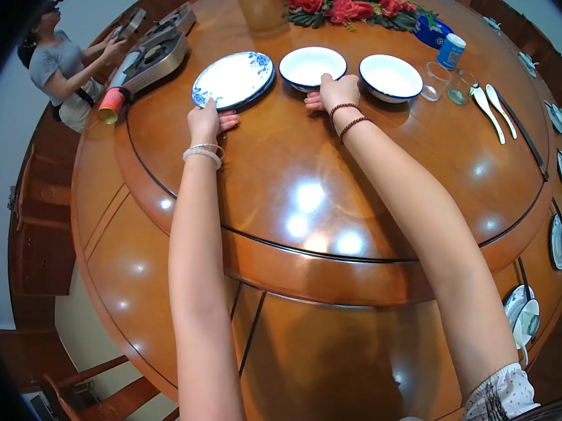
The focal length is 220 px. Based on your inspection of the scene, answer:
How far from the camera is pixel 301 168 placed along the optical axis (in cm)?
30.3

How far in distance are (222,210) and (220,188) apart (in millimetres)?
35

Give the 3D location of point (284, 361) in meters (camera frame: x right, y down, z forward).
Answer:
(-0.001, 0.259, 0.306)

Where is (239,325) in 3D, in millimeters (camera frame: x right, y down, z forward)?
(-78, 203, 339)

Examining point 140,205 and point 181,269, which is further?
point 140,205

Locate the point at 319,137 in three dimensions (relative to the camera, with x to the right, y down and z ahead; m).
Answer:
(0.056, -0.111, 0.310)

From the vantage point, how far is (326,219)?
0.919ft

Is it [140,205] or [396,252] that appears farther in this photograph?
[140,205]

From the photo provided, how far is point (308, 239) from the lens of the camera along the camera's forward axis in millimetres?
278

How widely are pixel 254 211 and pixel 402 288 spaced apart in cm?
23.1

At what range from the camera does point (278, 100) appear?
1.123 ft

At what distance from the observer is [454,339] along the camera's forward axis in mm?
108

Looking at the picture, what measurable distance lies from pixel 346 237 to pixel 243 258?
143 millimetres

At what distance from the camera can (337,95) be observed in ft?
0.789

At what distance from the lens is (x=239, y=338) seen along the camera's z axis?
1.093 feet

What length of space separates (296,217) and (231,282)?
170 mm

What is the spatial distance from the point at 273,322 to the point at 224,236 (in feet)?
0.546

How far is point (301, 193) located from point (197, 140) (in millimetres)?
163

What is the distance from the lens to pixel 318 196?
29.1 cm

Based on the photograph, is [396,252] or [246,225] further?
[246,225]

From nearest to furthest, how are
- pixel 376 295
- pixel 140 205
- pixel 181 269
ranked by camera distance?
pixel 181 269 → pixel 376 295 → pixel 140 205

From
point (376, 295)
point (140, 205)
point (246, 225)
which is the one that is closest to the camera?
point (376, 295)

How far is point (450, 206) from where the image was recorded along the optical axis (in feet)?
0.471
